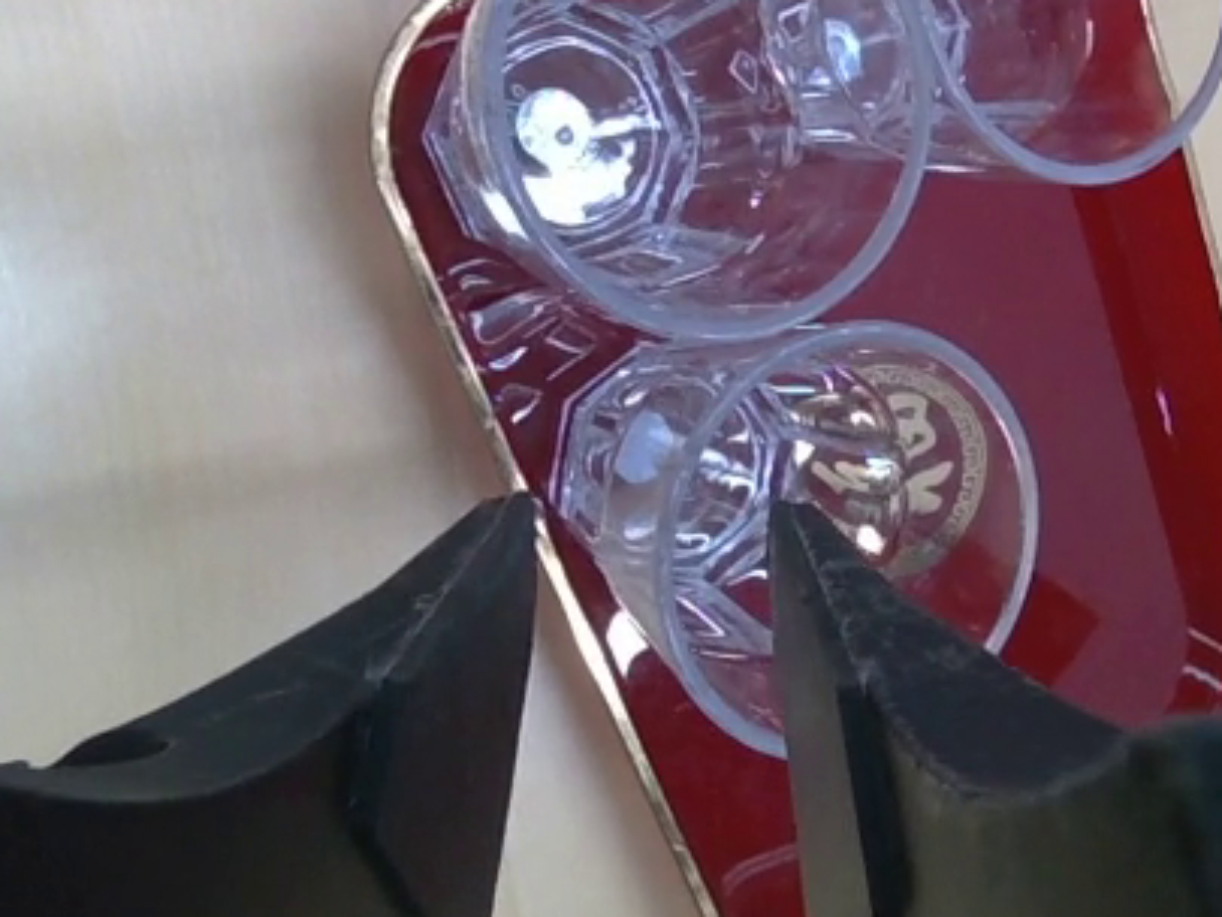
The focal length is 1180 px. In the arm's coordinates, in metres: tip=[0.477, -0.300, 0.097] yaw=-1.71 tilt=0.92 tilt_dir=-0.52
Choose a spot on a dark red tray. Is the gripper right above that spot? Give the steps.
Dark red tray: pixel (1081, 294)
Spot straight below the gripper: (510, 471)
Error right in the image ~ 0.137 m
Error up in the image ~ 0.031 m
Image right, in the arm's axes = (cos(yaw), sin(yaw)) = (cos(-1.71), sin(-1.71)) = (-0.139, -0.990)
Image up, in the arm's axes = (-sin(yaw), cos(yaw)) = (0.990, -0.139)
Move = error right * image right + error up * image up = 0.137 * (-0.139, -0.990) + 0.031 * (0.990, -0.139) = (0.012, -0.140) m
Goal = tip + move = (0.477, -0.300) + (0.012, -0.140) = (0.489, -0.440) m
Distance to move = sqrt(0.012**2 + (-0.140)**2) = 0.141 m
Lined up (within 0.02 m)? 0.141 >= 0.02, so no
